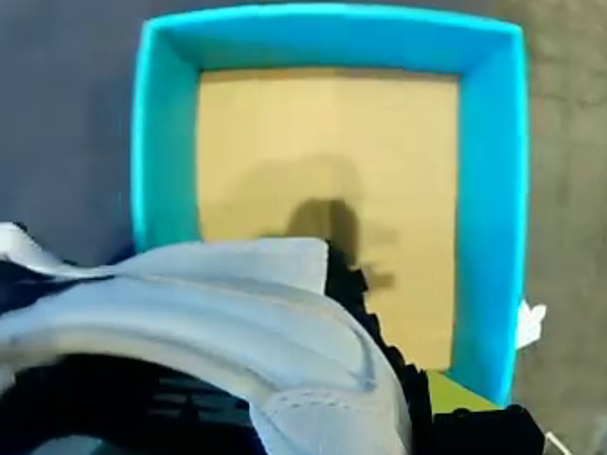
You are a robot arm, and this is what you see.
- Report the point-to-point distance between the spot at pixel (522, 352) and the spot at pixel (338, 107). In centimeters, please. Just the number.
= 133.0
- what's the real distance the spot at pixel (604, 264) to the spot at pixel (315, 24)
In centimeters, please. Just the number.
= 154.4
- Estimate the distance from the camera to the spot at pixel (427, 141). In centimeters, please. Just the number.
= 38.4
- What's the depth of the spot at pixel (338, 107) in this frame (centimeters)? Just the number.
= 38.4
